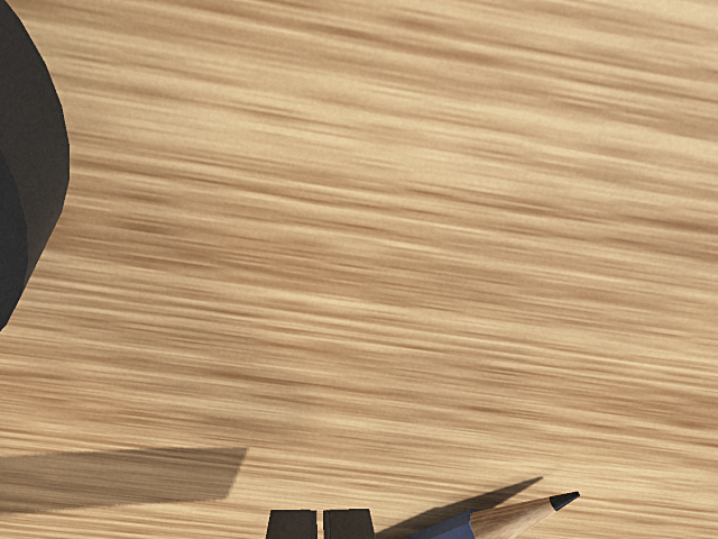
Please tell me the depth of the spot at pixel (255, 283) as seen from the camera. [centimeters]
11.5
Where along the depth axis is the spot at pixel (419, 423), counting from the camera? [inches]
5.5
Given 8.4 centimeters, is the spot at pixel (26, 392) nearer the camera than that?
no
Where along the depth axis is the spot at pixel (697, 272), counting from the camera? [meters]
0.117
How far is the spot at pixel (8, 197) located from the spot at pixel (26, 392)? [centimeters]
6.2
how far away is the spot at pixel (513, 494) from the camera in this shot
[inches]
6.1
